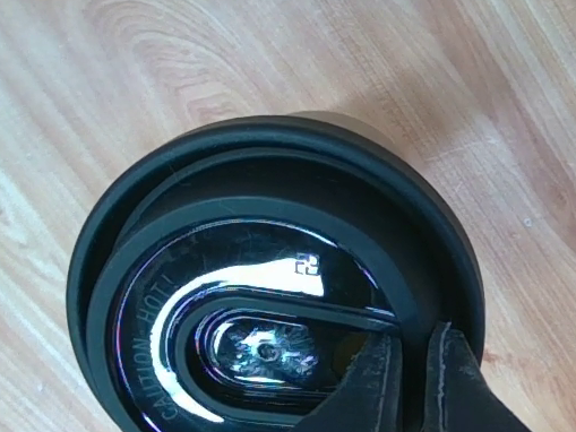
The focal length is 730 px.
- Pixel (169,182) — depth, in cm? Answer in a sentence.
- From the lens, pixel (169,182) is about 15 centimetres away.
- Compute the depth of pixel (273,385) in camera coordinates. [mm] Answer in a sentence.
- Looking through the camera, pixel (273,385) is about 149 millimetres away.
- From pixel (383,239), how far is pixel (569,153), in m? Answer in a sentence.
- Taking depth into account, pixel (383,239) and pixel (569,153) are 0.16 metres apart.
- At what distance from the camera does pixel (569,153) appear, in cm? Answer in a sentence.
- From the viewpoint of this photo, pixel (569,153) is 26 centimetres away.
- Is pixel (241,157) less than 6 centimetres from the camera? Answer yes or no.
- no
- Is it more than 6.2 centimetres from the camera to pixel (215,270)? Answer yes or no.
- yes
